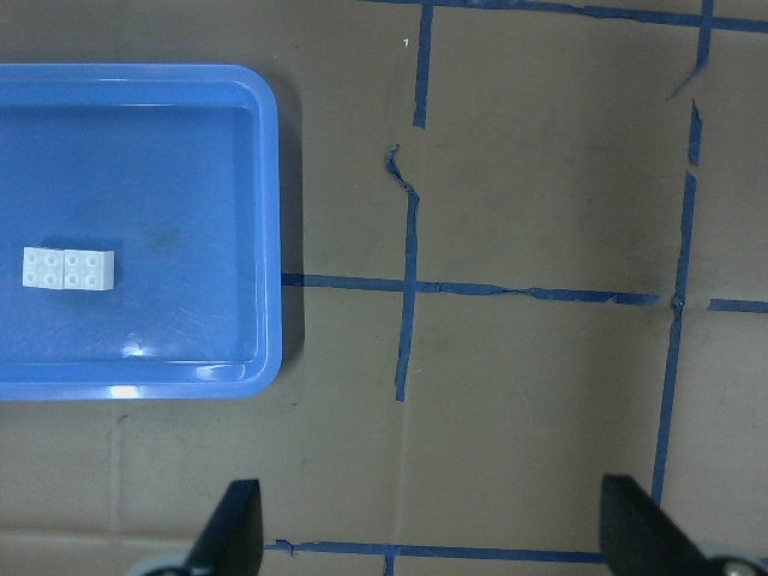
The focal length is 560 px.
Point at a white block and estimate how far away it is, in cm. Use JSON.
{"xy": [43, 263], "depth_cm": 45.3}
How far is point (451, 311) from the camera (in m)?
0.485
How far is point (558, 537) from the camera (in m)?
0.506
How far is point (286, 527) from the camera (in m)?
0.498
